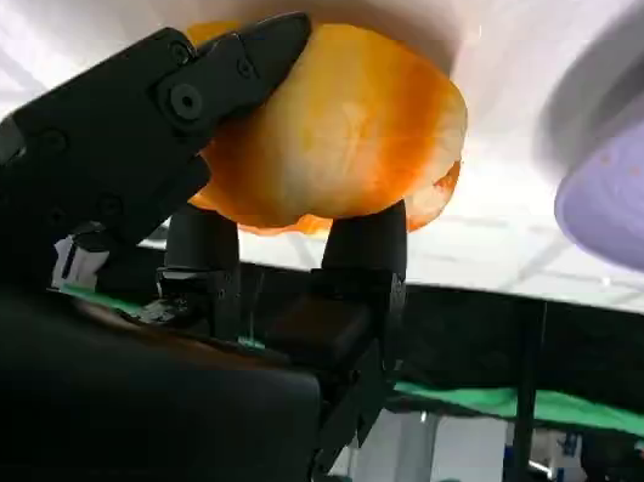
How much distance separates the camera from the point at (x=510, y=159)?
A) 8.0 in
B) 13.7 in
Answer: A
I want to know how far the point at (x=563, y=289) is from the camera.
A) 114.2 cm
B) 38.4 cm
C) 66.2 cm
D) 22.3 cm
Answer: B
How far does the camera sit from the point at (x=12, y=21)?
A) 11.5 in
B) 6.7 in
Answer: B
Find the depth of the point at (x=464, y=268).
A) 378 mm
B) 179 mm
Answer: A
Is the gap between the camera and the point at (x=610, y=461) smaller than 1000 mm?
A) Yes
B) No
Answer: B
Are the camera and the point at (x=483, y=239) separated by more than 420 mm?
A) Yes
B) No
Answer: B
